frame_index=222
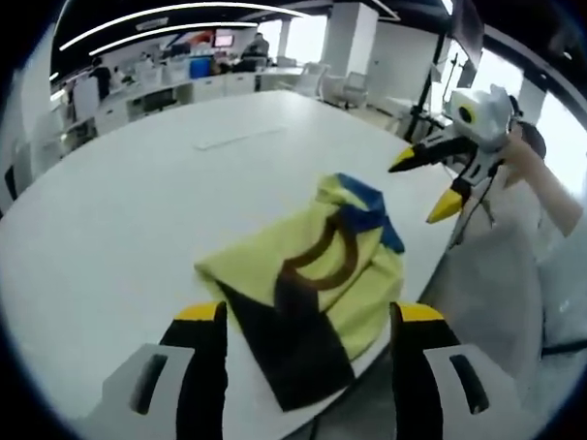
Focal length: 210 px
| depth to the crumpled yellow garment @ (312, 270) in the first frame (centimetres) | 26 |
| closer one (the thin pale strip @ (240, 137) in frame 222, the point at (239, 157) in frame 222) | point at (239, 157) in frame 222 |
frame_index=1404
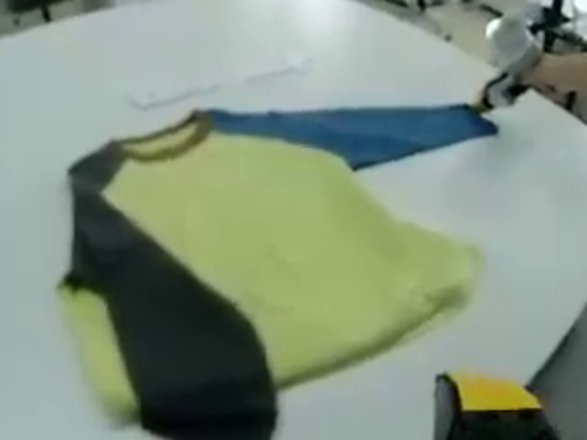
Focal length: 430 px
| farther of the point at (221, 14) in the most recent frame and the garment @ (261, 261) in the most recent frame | point at (221, 14) in the most recent frame |
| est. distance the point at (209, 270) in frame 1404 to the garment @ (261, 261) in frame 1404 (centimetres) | 5 |
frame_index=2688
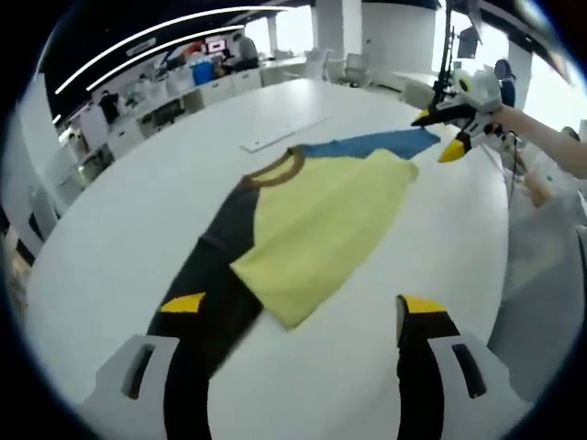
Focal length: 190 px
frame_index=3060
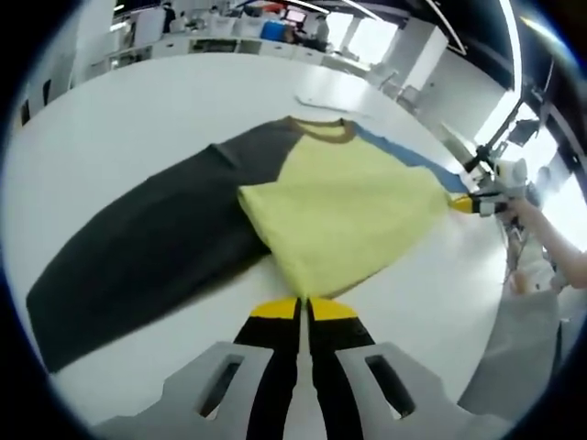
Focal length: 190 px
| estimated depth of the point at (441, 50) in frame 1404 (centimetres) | 86 |
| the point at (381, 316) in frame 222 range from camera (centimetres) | 23 |
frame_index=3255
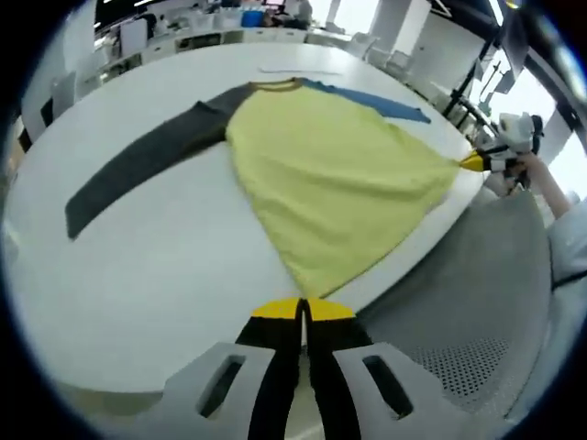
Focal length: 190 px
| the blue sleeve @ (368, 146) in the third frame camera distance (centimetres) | 42 |
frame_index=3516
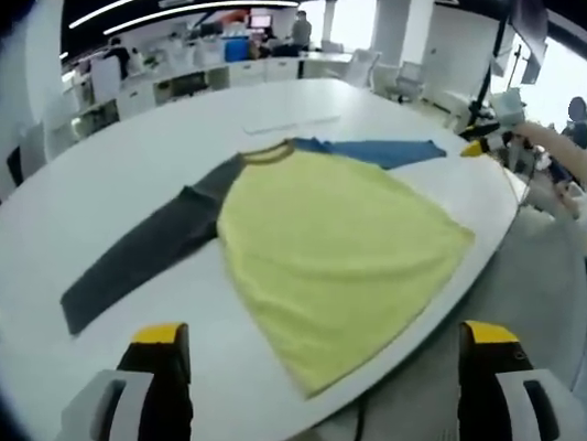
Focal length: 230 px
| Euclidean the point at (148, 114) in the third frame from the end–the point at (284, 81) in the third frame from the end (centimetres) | 37 |
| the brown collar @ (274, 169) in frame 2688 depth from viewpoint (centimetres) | 37 |
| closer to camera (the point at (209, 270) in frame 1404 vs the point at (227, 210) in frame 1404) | point at (209, 270) in frame 1404 |
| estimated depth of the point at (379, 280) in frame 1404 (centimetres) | 37 |
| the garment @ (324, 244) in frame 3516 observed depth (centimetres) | 32 |
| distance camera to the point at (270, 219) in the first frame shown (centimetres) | 34 |
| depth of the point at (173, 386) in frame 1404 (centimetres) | 27 |
